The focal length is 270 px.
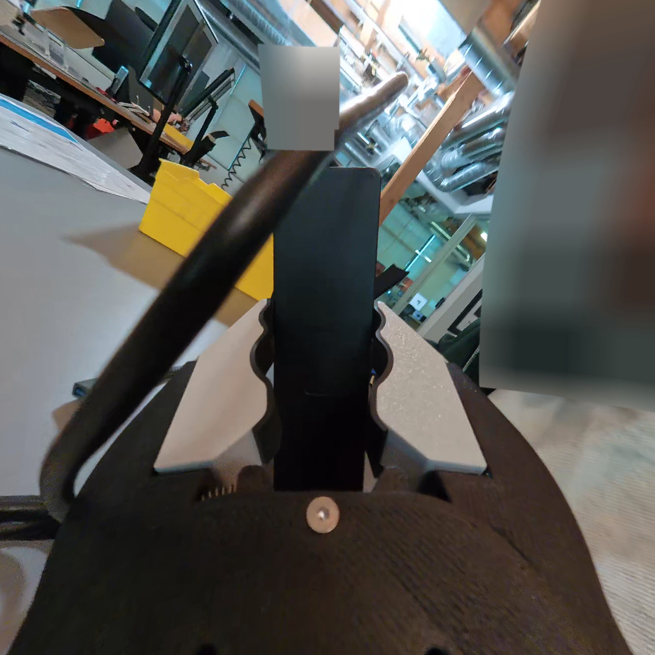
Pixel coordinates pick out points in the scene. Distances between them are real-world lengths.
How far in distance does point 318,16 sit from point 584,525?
5.507 meters

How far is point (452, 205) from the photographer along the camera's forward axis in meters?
4.337

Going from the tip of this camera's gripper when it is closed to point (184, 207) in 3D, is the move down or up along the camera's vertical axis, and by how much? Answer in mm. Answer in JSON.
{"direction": "up", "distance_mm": 153}

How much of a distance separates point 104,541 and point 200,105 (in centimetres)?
174.8

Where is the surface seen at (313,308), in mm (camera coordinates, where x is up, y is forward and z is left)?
(8, 121, 6)

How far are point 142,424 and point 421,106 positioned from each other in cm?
485.0

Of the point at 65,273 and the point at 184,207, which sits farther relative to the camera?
the point at 184,207

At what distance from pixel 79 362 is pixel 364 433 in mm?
179

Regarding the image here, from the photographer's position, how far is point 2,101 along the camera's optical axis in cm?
47.0

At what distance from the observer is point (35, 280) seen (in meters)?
0.201

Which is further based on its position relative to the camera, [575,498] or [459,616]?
[575,498]

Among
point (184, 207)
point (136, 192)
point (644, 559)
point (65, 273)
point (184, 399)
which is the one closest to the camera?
point (184, 399)

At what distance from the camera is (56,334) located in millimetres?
177

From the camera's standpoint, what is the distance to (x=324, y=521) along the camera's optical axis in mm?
52

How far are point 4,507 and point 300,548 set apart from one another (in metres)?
0.127

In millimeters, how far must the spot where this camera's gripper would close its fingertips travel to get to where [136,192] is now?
592

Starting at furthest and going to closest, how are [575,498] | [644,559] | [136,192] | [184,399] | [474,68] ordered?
[474,68], [136,192], [575,498], [644,559], [184,399]

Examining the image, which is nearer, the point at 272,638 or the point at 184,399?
the point at 272,638

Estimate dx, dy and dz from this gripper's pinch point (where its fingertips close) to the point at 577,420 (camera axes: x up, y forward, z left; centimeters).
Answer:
(-9.1, 7.5, -20.7)

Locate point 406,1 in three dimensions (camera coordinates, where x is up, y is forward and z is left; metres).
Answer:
(2.440, 2.059, -0.592)

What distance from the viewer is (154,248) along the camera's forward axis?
380 mm

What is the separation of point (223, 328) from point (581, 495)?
34.7 centimetres

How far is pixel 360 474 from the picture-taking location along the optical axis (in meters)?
0.132

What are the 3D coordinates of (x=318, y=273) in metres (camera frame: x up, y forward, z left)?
(0.023, 0.118, 0.004)

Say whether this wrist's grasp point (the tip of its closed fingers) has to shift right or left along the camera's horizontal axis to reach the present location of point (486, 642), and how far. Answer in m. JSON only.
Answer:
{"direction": "right", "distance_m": 0.022}

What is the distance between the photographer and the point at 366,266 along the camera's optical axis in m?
0.117

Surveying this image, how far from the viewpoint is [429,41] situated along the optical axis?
2.212m
